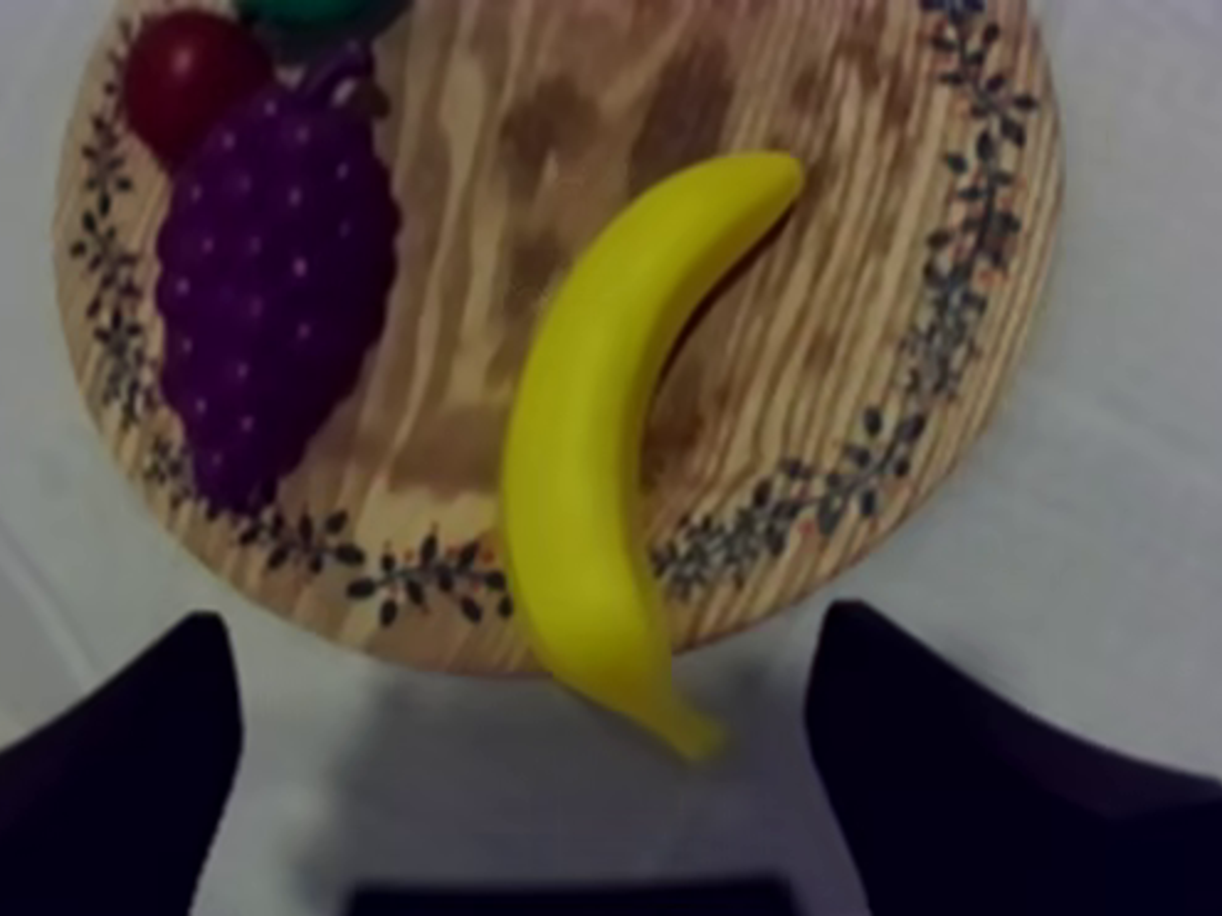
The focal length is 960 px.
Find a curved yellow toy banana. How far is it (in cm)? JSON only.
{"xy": [578, 458], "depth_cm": 23.8}
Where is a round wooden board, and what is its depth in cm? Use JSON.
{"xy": [872, 297], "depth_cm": 25.0}
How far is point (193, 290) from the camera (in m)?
0.258
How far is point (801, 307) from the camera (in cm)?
25.9
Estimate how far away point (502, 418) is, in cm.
28.5
